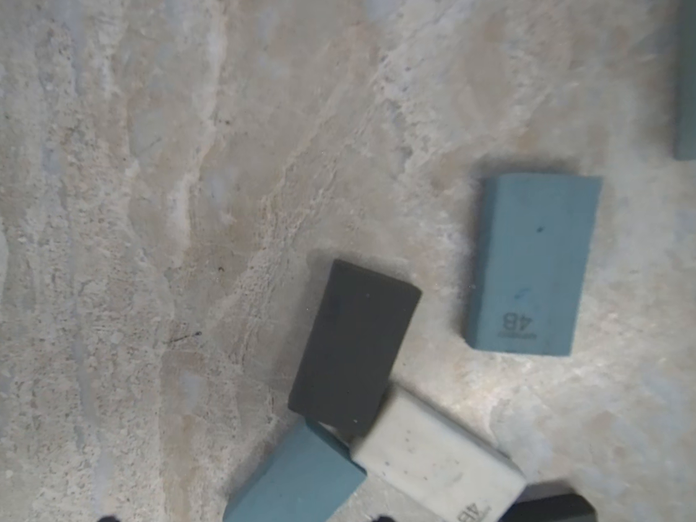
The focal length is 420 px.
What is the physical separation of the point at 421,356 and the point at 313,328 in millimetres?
35

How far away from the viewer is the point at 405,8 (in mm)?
121

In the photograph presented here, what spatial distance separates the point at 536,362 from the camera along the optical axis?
136 mm

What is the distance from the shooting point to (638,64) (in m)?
0.128

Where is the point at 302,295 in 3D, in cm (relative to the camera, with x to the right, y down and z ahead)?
(-1.5, 1.0, 12.7)

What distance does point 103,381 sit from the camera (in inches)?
4.88

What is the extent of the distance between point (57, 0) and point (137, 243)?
0.225ft

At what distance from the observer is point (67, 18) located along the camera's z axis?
11.0 centimetres

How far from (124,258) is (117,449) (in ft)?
0.209

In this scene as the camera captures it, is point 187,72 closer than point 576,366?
Yes

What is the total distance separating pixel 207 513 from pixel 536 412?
0.110 m

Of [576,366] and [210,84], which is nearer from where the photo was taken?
[210,84]

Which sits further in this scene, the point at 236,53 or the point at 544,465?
the point at 544,465

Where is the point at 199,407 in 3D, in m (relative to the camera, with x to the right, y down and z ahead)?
(-0.049, 0.045, 0.128)

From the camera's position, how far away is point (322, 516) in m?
0.128

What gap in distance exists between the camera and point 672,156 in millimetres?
132

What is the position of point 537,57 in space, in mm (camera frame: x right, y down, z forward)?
(46, -48, 126)

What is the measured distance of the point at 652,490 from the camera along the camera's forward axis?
0.144 m

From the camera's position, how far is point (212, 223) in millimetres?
122

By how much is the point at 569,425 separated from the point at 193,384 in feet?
0.377

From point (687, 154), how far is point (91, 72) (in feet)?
0.521
